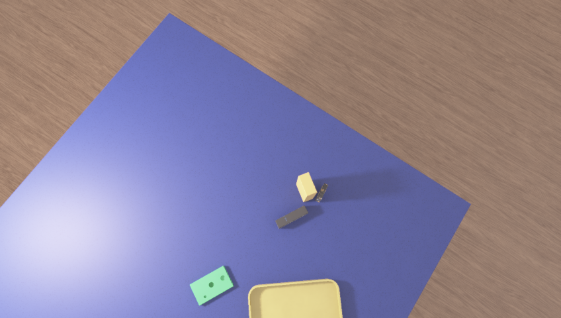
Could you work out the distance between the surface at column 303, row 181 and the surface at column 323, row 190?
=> About 6.0 cm
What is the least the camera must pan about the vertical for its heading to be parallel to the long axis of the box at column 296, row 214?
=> About 62°
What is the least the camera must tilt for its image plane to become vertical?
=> About 76°
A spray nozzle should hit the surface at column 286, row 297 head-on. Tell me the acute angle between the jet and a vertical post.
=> About 0°
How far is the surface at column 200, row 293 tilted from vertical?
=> About 89°
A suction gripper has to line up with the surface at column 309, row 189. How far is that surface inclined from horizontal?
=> About 1°
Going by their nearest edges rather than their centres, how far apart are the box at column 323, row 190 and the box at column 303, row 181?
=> About 0.6 cm
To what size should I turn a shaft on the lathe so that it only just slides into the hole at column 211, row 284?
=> About 1.0 cm
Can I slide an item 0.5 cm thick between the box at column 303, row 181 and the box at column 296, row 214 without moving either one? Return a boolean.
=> True
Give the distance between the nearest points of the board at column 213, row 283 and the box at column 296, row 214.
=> About 13.5 cm
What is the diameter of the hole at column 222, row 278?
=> About 1.0 cm
